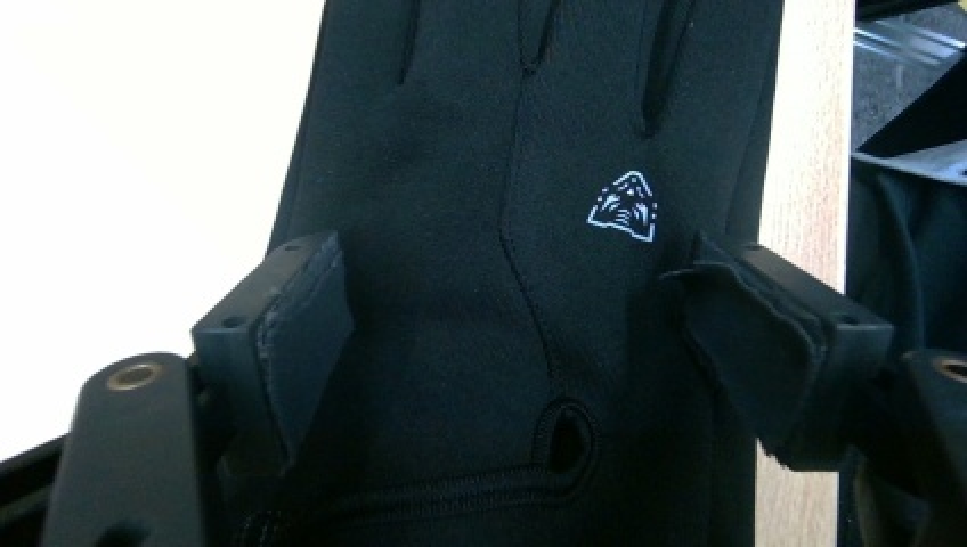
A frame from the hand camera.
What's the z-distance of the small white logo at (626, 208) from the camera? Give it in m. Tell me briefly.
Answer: The small white logo at (626, 208) lies at roughly 0.102 m from the camera.
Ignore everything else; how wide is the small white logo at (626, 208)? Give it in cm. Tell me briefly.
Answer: Edge to edge, the small white logo at (626, 208) spans 1.2 cm.
